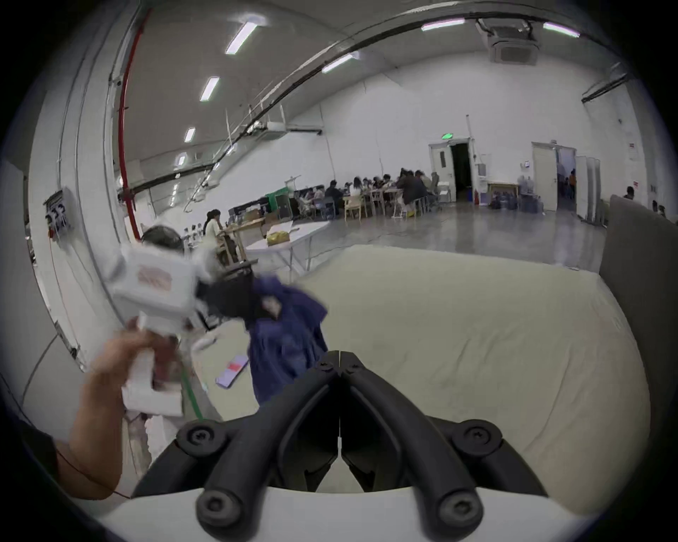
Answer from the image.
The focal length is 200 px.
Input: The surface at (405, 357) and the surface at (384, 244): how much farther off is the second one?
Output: 8.7 feet
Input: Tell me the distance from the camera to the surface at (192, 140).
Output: 19.5 feet
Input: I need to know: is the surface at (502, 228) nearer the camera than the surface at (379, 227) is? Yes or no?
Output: yes
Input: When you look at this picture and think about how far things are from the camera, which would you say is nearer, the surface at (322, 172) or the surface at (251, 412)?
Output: the surface at (251, 412)
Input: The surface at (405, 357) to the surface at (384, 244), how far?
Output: 9.2 feet
